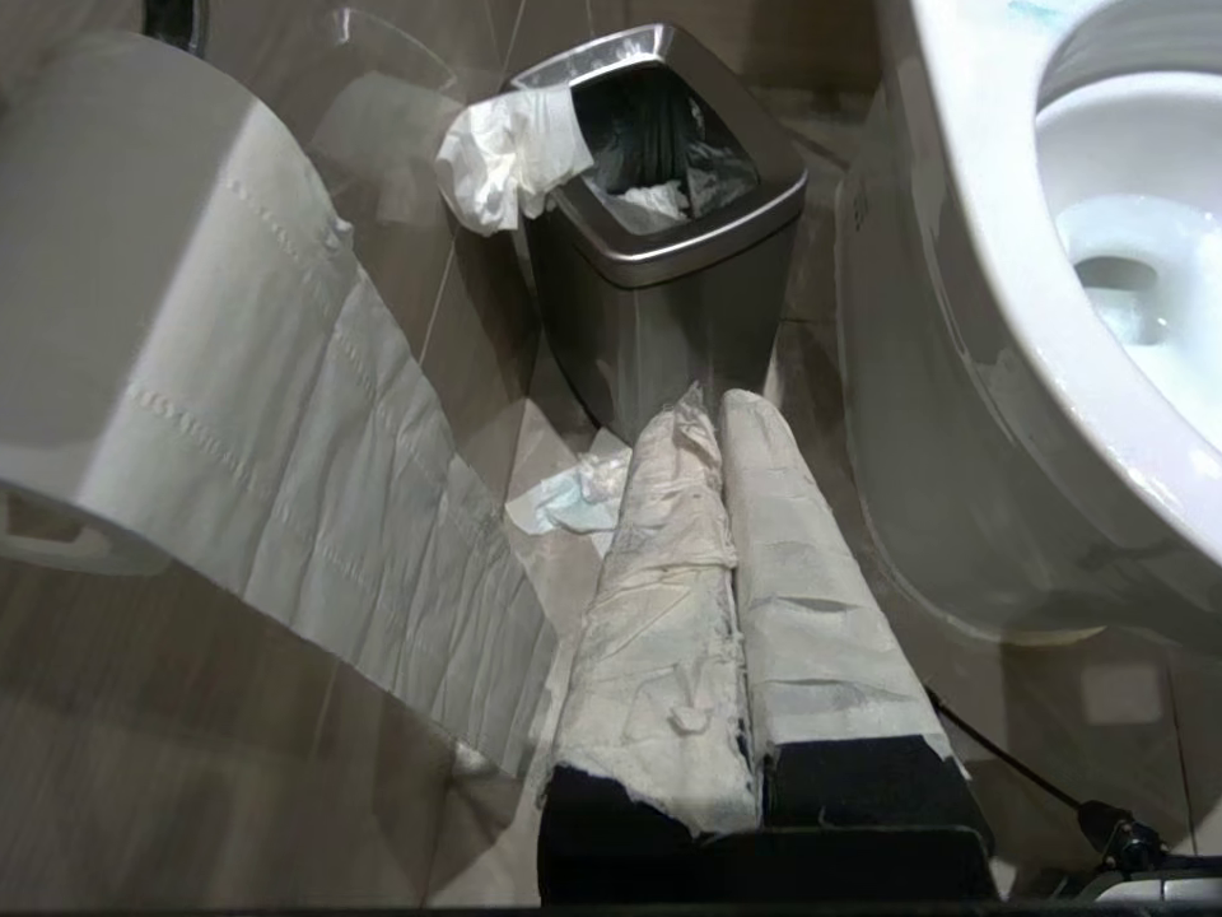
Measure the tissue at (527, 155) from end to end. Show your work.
Physical size ≈ 10.8 cm
Edge pixels: (439, 185), (582, 137)
Apparent size = √((582 - 439)² + (185 - 137)²) = 151 px
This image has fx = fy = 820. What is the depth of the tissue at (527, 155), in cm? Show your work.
Depth = focal length × physical size / apparent size = 820 × 10.8 / 151 = 58.6 cm
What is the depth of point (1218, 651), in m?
0.442
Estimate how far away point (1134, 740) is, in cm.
74.8
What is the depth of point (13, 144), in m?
0.169
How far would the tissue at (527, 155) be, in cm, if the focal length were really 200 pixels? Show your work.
Depth = focal length × physical size / apparent size = 200 × 10.8 / 151 = 14.3 cm
